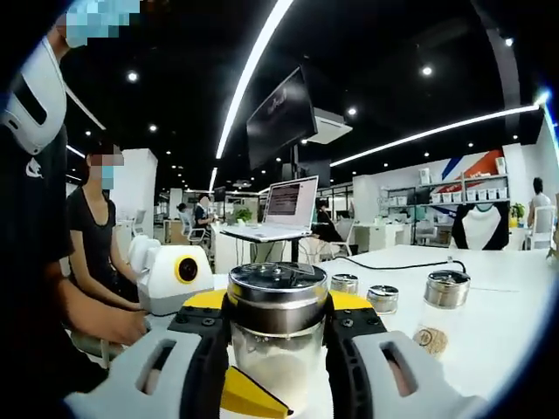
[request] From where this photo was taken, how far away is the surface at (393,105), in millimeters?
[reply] It's about 2501 millimeters away.
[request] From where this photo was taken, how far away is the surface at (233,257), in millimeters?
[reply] It's about 2055 millimeters away.
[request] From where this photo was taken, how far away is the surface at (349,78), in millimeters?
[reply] It's about 2117 millimeters away.
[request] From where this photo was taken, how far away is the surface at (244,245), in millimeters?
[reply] It's about 2070 millimeters away.
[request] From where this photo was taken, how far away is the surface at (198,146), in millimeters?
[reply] It's about 4538 millimeters away.
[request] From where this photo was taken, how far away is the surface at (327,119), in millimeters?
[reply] It's about 2736 millimeters away.
